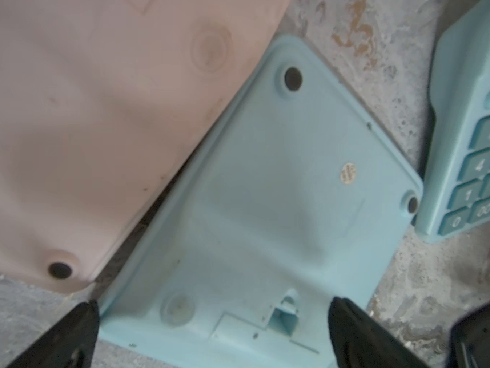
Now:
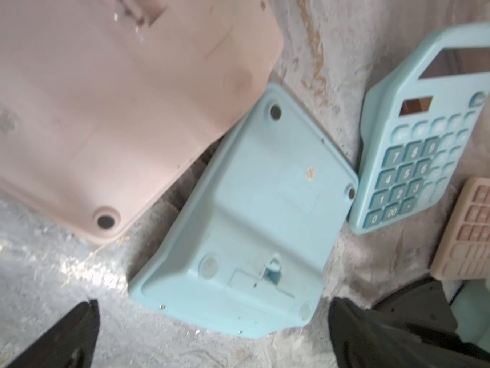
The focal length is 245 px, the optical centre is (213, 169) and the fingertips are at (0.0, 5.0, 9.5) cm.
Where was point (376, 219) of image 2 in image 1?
[458, 222]
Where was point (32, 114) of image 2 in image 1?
out of view
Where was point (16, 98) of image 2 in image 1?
out of view
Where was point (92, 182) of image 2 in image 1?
[31, 221]
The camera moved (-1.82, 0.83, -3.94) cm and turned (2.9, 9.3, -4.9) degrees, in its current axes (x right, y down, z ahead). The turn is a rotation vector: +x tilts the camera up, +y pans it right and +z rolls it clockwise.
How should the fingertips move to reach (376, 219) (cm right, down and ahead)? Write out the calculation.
Match in image 1: (458, 222)
Lens distortion: small
Corrected for the turn = (458, 222) rotated by (-2.9, -9.3, 4.9) degrees = (387, 244)
Shift in y = 244 - 219 = 25 px
Pixels from centre = 244 - 169 = 75 px
Depth = (focal length · move down - pixels from centre · move ahead) / shift = (245 · 0.83 - 75 · (-3.94)) / 25 = (203.35 - (-295.5)) / 25 = 498.85 / 25 = 20.0 cm
Right of the camera ≈ 13.3 cm
Down from the camera ≈ 3.8 cm
From the fingertips = (right, down, depth) - fingertips = (13.3, 3.8, 20.0) - (0.0, 5.0, 9.5) = (13.3, -1.2, 10.5) cm
Would the fingertips close on that exact spot? no
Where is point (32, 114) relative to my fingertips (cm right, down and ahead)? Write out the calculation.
Match in image 1: out of view, so can't triangulate
Depth by eye ≈ 8.5 cm
Right of the camera = (x - centre x) · depth / focal length = (32 - 213) · 8.5 / 245 = -6.3 cm
Down from the camera = (y - centre y) · depth / focal length = (114 - 169) · 8.5 / 245 = -1.9 cm
From the fingertips = (right, down, depth) - fingertips = (-6.3, -1.9, 8.5) - (0.0, 5.0, 9.5) = (-6.3, -6.9, -1.0) cm
Would the fingertips close on that exact spot? no
